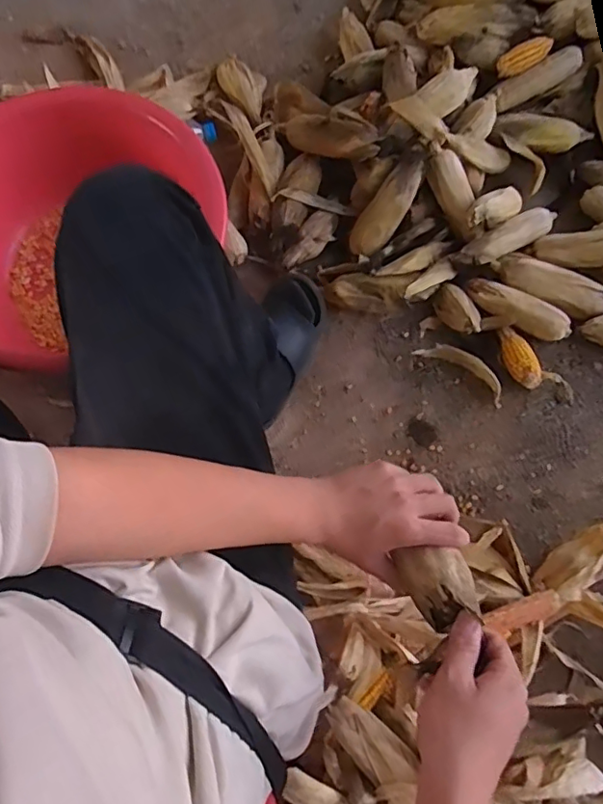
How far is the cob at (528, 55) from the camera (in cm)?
106.5
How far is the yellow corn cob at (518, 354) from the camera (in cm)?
97.5
